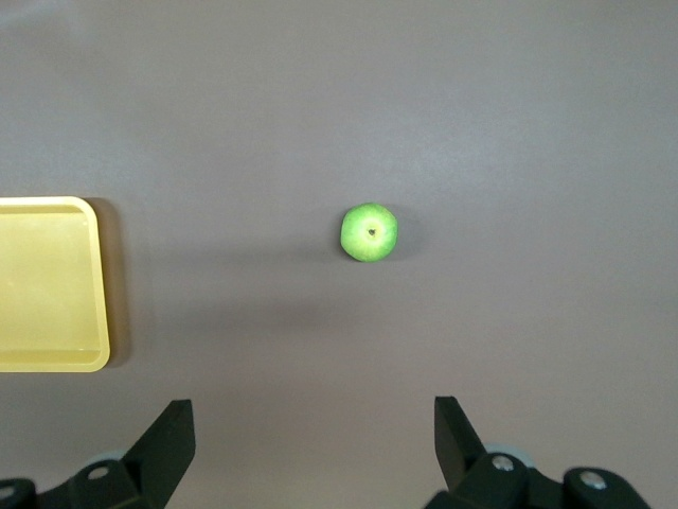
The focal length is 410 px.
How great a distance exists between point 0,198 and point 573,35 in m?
0.813

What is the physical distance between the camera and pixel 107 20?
566 mm

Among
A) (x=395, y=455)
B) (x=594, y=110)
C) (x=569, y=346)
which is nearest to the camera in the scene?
(x=594, y=110)

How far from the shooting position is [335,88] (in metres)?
0.562

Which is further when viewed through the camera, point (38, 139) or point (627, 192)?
point (38, 139)

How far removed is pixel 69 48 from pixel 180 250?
32.3 centimetres

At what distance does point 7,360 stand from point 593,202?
2.958ft

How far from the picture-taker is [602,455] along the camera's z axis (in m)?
0.618

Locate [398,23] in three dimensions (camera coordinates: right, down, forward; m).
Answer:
(0.077, -0.310, 0.544)

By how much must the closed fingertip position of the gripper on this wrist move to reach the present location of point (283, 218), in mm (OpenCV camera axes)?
(-73, -113, 430)

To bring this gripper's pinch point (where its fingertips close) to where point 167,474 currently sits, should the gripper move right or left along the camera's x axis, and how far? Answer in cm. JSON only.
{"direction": "left", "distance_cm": 4.3}

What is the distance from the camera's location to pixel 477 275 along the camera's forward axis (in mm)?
589

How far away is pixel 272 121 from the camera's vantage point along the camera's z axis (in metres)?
0.573

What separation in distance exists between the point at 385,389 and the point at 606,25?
582mm

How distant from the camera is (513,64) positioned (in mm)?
543

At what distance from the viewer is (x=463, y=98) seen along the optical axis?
55.3cm

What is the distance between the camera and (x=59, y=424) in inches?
26.22

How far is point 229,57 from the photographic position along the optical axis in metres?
0.563

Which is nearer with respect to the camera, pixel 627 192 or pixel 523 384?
pixel 627 192

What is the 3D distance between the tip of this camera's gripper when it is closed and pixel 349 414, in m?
0.505

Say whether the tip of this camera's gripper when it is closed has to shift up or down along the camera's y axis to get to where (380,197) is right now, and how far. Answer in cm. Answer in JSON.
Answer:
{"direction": "up", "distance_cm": 14.2}

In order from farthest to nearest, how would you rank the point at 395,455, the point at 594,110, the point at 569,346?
the point at 395,455 → the point at 569,346 → the point at 594,110

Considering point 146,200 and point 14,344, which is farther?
point 14,344

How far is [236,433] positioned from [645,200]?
2.271 feet

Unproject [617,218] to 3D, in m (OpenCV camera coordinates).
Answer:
(0.383, -0.052, 0.565)

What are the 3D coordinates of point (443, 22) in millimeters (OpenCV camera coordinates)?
(135, -310, 540)

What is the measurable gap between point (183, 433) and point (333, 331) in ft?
1.574
